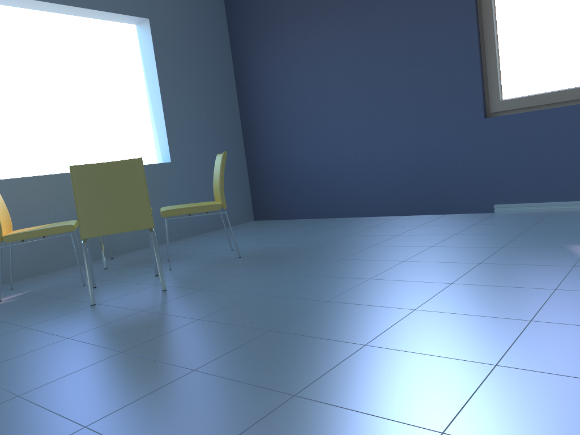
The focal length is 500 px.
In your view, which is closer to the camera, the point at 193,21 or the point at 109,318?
the point at 109,318

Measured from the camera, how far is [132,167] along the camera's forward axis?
252 centimetres

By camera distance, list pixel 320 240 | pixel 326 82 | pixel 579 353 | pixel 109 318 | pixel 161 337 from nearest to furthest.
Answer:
pixel 579 353 < pixel 161 337 < pixel 109 318 < pixel 320 240 < pixel 326 82

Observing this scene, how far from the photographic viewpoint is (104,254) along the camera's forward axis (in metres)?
3.53

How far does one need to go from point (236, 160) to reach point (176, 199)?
887 millimetres

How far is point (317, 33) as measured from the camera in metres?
4.51

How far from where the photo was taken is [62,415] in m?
1.33

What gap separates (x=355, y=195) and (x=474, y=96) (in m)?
1.32

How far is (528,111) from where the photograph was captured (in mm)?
3539

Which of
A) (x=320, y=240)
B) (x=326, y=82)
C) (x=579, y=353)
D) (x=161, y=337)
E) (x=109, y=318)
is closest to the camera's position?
(x=579, y=353)

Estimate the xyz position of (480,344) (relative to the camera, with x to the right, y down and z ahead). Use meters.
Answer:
(0.54, 0.36, 1.44)

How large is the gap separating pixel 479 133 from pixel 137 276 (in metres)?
2.65

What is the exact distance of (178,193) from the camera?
4.62 metres

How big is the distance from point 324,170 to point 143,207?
241 centimetres

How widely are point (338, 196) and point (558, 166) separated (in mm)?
1839

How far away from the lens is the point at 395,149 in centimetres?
423

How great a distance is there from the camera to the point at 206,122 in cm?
491

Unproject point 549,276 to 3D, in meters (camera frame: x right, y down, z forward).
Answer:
(1.04, 0.23, 2.01)

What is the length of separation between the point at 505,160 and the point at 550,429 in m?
3.03

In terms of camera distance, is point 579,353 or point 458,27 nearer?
point 579,353

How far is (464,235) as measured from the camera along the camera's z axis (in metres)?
3.08

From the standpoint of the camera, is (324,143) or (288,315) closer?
(288,315)

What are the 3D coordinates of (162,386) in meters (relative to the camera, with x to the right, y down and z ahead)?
(-0.36, 0.48, 1.43)
